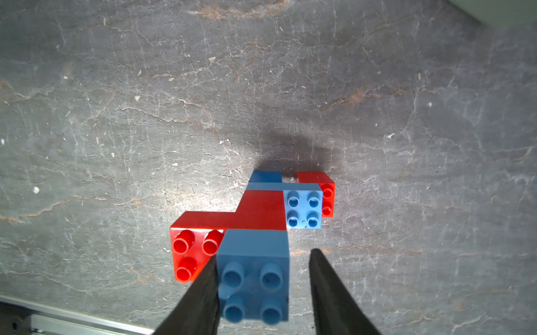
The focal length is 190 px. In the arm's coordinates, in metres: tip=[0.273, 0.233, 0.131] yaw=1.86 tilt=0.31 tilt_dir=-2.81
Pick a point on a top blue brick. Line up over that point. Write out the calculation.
Top blue brick: at (252, 246)
Spot straight below the gripper: (265, 269)
Gap right in the image ≈ -0.005 m
Gap up in the image ≈ 0.018 m
Image right, in the arm's axes = (cos(yaw), sin(yaw)) = (cos(1.86), sin(1.86)) = (-0.285, 0.958)
Image up, in the arm's axes = (-sin(yaw), cos(yaw)) = (-0.958, -0.285)
Move = gap right · image right + gap up · image up = -0.005 · (-0.285, 0.958) + 0.018 · (-0.958, -0.285) = (-0.016, -0.010) m
Goal = tip + move = (0.273, 0.233) + (-0.016, -0.010) = (0.257, 0.223) m
Length of the move = √((-0.016)² + (-0.010)²) = 0.019 m
Lined up to begin with (within 0.02 m)? 0.019 < 0.02, so yes
